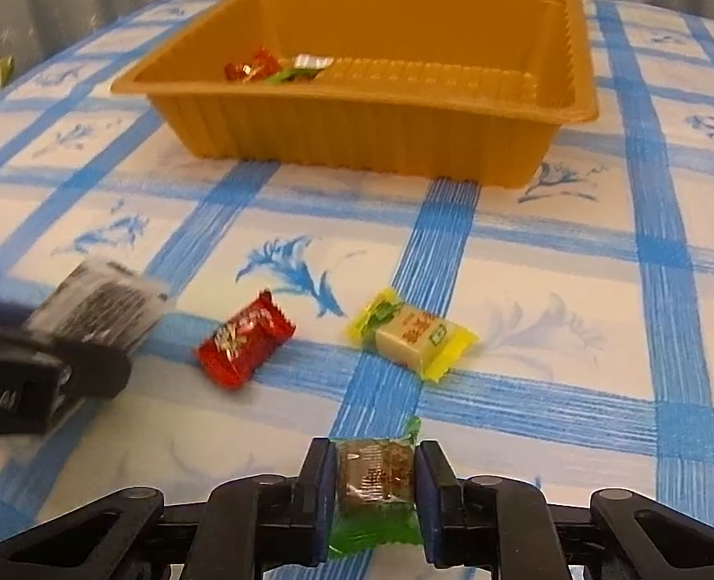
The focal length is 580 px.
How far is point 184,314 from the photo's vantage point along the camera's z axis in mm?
255

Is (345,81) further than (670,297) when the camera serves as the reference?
Yes

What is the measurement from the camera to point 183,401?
0.22 m

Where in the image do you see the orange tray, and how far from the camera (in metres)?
[375,137], 0.308 metres

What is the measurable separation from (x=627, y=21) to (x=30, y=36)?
1.08 metres

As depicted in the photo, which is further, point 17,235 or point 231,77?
point 231,77

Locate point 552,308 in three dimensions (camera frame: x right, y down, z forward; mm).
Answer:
(84, 8, 244)

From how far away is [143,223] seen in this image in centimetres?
31.1

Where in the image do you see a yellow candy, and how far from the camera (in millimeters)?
(412, 336), 221 millimeters

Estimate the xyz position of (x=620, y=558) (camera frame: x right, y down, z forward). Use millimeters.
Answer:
(36, 36, 69)

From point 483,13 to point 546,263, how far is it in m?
0.24

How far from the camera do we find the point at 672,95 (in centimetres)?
40.8

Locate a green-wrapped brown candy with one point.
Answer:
[373, 477]

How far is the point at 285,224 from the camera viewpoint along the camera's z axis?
0.30 metres

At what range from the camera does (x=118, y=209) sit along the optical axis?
12.78 inches

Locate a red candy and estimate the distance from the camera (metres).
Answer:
[243, 349], 0.218 metres

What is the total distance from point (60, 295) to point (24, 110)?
14.49 inches

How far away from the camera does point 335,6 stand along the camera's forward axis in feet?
1.42

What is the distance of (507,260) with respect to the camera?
270 millimetres

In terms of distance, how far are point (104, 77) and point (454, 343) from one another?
444mm

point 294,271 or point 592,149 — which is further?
point 592,149
